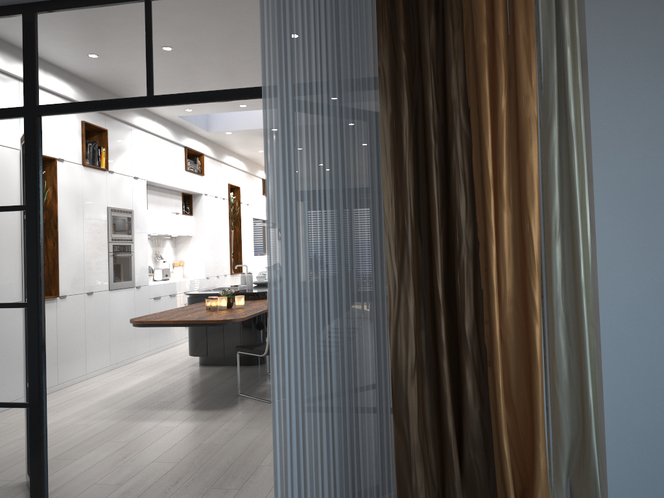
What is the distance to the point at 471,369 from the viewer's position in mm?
2296

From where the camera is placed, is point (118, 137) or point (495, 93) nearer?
point (495, 93)

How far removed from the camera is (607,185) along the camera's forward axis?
2342mm

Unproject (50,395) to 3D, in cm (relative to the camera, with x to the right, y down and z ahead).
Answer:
(-278, 160, 569)

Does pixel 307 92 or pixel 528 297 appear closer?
pixel 528 297

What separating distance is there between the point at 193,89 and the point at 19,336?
1591 millimetres

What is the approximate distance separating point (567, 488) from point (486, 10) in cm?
196

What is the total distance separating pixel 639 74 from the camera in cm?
233

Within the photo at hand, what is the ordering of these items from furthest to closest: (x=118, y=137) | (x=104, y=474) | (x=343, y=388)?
(x=118, y=137) → (x=104, y=474) → (x=343, y=388)

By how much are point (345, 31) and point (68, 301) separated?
4.86 metres

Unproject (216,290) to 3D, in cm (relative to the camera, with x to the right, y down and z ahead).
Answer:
(-155, 76, 775)

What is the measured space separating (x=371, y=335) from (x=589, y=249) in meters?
0.95

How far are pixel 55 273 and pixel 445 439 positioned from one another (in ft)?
16.2

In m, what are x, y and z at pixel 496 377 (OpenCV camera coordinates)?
(0.64, 0.56, 2.23)

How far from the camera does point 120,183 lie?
7.22 meters

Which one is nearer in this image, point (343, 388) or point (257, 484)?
point (343, 388)

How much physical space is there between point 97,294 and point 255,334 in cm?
188

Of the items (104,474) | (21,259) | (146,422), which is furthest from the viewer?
(146,422)

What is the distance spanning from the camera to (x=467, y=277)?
7.58ft

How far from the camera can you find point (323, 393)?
246 cm

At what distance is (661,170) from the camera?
2.31 metres

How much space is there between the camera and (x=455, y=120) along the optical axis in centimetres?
234

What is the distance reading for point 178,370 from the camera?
6710 mm
